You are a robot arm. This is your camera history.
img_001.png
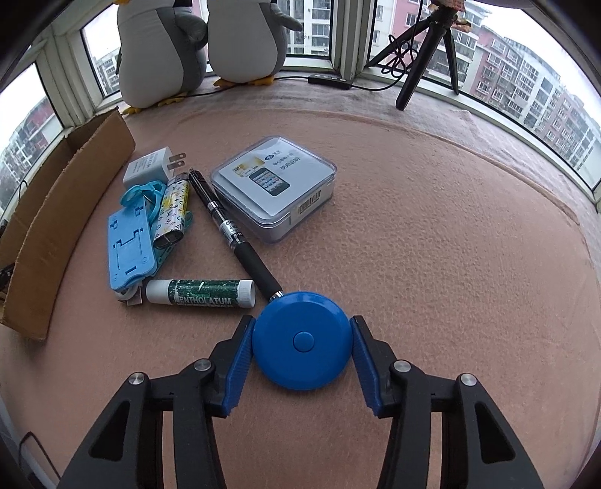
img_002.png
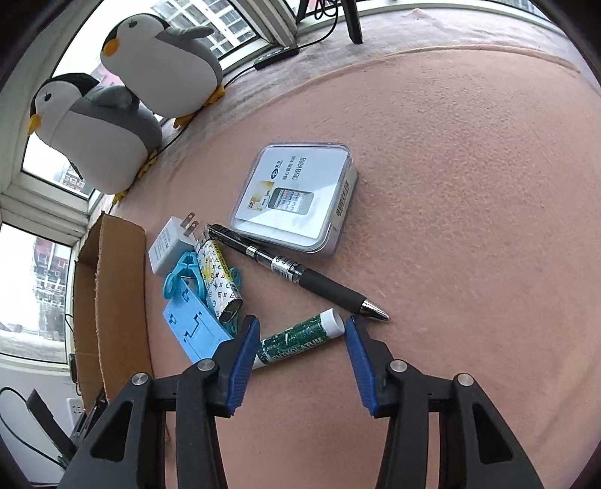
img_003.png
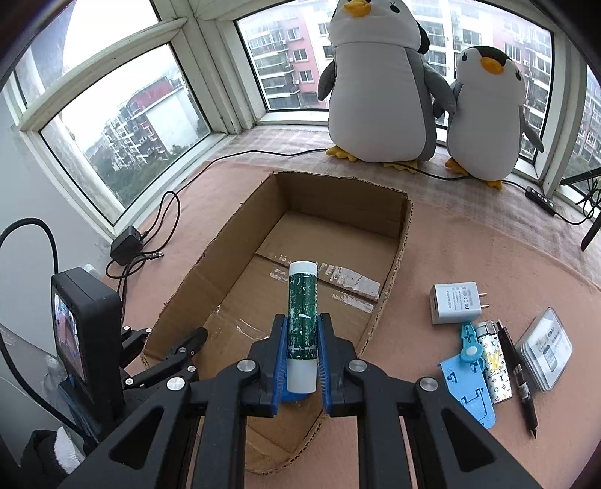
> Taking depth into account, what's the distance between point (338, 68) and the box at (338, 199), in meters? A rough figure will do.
0.21
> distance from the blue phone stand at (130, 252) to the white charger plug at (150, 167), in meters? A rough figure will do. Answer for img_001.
0.09
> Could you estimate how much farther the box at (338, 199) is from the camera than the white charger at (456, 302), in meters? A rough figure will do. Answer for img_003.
0.08
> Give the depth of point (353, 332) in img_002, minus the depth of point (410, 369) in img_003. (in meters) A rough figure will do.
-0.07
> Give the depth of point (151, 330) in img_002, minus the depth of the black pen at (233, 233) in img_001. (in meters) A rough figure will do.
0.06
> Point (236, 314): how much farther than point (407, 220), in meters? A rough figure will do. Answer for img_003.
0.06
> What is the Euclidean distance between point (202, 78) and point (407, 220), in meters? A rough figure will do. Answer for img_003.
0.57
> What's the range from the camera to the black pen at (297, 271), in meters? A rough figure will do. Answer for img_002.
0.13
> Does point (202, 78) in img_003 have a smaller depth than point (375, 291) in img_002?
no
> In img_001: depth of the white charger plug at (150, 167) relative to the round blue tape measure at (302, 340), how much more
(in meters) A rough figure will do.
0.06
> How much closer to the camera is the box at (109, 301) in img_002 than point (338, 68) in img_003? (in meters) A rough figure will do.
0.08
